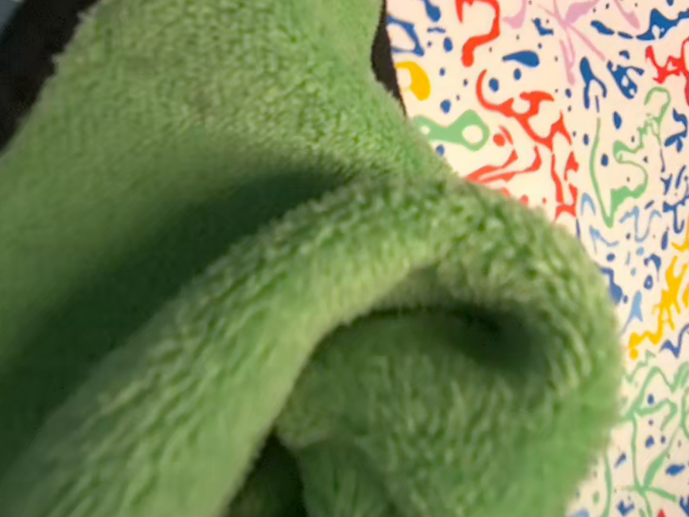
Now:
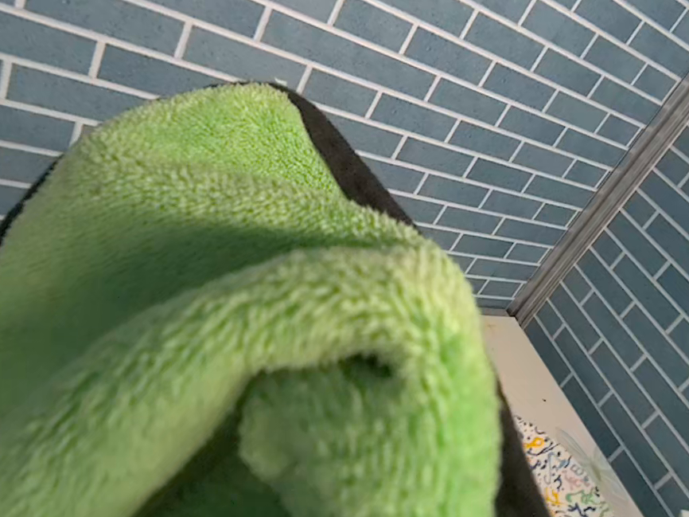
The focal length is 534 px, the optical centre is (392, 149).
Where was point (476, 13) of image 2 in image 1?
out of view
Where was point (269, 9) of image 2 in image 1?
out of view
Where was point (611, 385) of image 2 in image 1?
hidden
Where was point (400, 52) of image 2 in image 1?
hidden
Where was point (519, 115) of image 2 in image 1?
hidden
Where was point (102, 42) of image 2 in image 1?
out of view
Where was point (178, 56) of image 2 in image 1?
out of view
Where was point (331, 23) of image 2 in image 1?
out of view
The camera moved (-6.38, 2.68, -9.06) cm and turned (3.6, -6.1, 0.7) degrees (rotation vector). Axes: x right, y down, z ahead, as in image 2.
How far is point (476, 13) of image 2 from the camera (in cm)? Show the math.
Match in image 1: out of view, so can't triangulate
Estimated depth ~ 59.5 cm
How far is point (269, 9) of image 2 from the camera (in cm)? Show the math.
Match in image 1: out of view, so can't triangulate
Estimated depth ~ 49.6 cm
